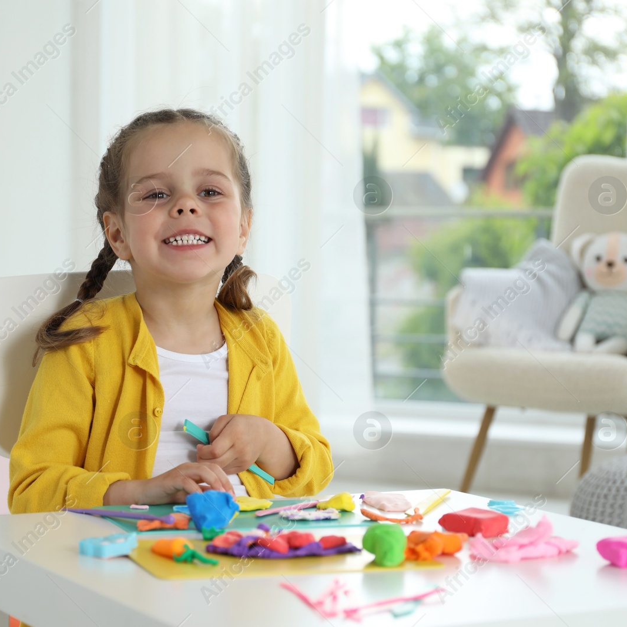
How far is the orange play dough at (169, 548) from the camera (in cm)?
160.1
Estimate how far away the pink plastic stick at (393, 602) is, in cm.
153.1
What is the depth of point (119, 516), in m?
1.699
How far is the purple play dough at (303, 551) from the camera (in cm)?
160.7
